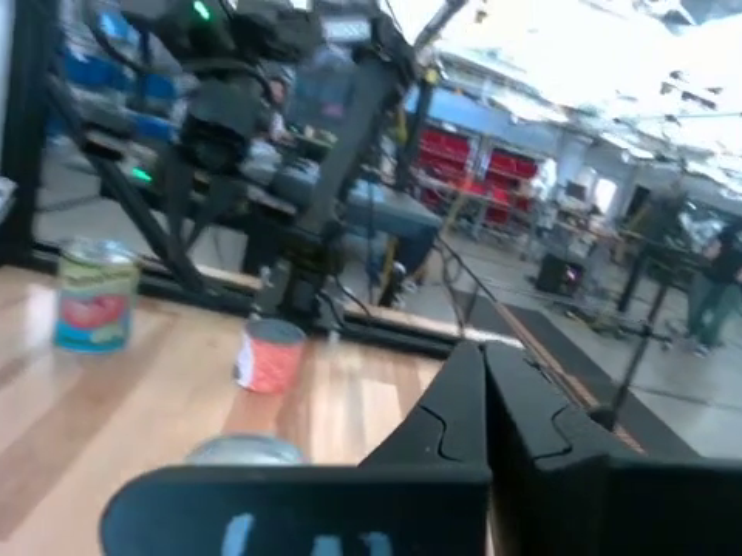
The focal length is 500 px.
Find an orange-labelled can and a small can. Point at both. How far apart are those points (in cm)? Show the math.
Orange-labelled can: pixel (271, 349), depth ≈ 51.3 cm
Small can: pixel (96, 269), depth ≈ 47.6 cm
Difference in the image plane ≈ 17.7 cm
Depth difference = 51.3 - 47.6 = 3.7 cm
Total distance = √(difference in the image plane² + depth difference²) = √(17.7² + 3.7²) = 18.1 cm
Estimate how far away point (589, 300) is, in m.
4.682
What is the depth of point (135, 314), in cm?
60.3
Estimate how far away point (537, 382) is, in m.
0.083
